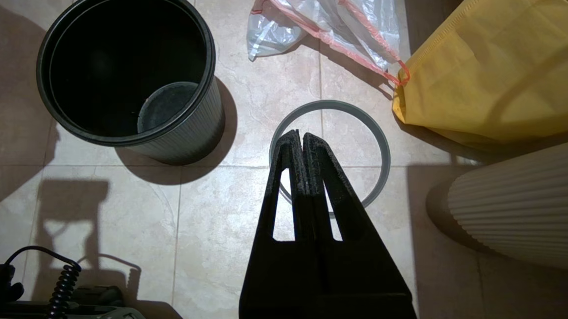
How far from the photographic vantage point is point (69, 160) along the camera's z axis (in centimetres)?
66.7

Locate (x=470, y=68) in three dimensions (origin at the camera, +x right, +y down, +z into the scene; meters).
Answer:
(0.293, -0.144, 0.500)

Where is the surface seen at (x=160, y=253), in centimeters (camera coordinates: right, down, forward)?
(-24.9, 18.9, 62.7)

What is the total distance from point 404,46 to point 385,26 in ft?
0.490

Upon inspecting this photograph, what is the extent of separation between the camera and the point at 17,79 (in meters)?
0.694

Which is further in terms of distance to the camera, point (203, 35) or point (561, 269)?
point (561, 269)

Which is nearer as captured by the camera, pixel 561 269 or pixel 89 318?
pixel 89 318

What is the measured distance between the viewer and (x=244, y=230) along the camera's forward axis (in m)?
0.640

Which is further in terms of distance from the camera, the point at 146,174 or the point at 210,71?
the point at 146,174

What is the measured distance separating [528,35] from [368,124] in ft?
1.066

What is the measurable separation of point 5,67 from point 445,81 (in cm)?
93.2

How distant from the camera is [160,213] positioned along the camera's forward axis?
0.645m

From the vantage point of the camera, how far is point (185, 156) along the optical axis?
0.602 m

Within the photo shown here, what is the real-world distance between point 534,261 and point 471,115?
0.237 metres

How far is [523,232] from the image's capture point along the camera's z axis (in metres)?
0.411

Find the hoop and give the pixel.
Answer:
(385, 159)

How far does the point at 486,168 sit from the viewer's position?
20.47 inches

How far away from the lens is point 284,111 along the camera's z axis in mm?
694
